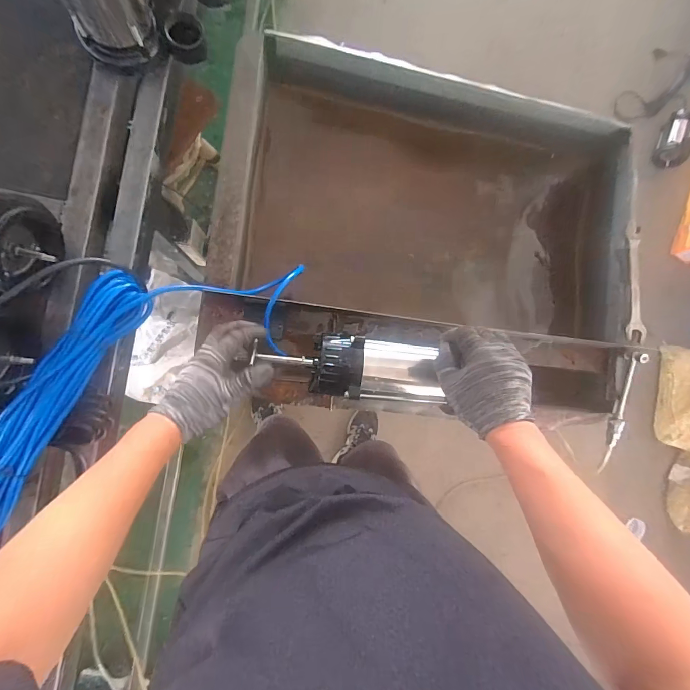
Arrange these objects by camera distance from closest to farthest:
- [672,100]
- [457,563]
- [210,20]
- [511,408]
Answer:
[457,563] < [511,408] < [210,20] < [672,100]

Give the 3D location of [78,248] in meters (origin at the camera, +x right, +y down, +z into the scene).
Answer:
(-0.382, -0.137, 0.530)

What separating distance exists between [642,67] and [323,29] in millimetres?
1311

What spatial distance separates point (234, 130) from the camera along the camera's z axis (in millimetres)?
580

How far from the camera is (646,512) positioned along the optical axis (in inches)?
62.08

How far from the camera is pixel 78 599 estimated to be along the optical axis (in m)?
0.315

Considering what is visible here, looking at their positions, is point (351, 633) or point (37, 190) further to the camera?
point (37, 190)

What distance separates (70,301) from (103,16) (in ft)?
1.217

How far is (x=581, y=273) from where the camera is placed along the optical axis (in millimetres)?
778

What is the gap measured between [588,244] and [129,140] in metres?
0.856

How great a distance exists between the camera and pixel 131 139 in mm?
549

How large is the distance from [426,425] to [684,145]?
1497 millimetres

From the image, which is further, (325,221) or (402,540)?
(325,221)

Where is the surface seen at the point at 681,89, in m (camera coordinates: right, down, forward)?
(1.372, -1.045, 1.512)

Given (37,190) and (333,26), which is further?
(333,26)

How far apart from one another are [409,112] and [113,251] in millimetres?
617

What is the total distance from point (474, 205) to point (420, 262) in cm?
16.3

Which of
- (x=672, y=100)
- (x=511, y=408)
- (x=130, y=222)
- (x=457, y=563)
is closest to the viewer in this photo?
(x=457, y=563)

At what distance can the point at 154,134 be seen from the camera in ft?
1.801

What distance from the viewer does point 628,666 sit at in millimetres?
290

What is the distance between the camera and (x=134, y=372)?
101.0 centimetres

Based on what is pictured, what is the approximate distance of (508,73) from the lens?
1.702 meters

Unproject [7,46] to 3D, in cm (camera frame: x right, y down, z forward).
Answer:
(-47.1, -41.7, 51.7)
